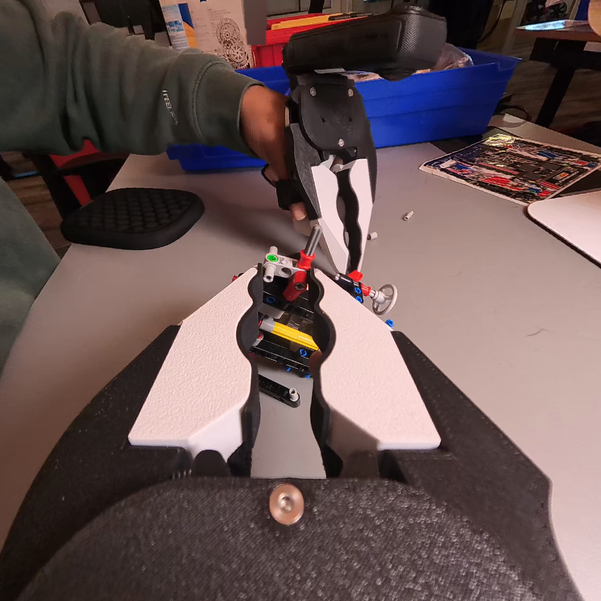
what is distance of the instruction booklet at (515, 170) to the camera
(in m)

Its depth is about 0.422 m.

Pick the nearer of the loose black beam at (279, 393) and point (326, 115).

The loose black beam at (279, 393), by the look of it.

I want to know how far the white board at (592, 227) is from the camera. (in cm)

Approximately 31.2 cm.

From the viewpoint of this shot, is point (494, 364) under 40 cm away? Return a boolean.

True

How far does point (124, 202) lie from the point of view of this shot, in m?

Point (124, 202) sits about 0.400 m away.

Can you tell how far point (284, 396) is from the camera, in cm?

Point (284, 396) sits about 20.0 cm away.

